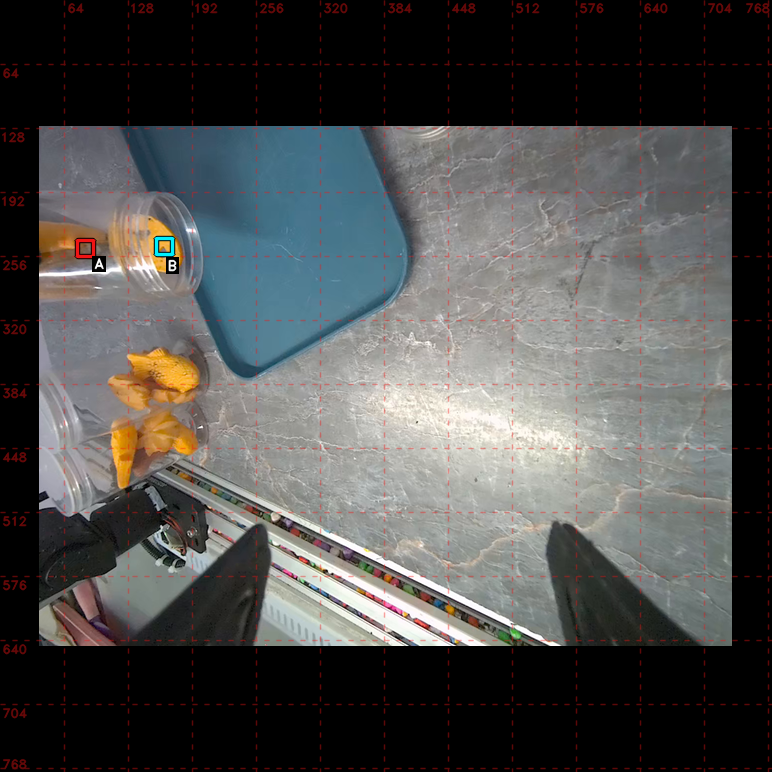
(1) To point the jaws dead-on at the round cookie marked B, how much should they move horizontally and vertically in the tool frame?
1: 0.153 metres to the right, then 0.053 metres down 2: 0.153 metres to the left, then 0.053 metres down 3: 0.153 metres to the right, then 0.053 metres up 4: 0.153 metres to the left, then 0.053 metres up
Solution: 4
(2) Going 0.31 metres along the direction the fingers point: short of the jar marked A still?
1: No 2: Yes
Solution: 1
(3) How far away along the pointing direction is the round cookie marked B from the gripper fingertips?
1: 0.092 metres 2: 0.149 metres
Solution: 2
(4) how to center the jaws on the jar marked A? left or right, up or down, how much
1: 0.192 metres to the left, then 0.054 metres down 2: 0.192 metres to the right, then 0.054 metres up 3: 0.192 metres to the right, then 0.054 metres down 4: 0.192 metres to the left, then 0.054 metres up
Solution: 4
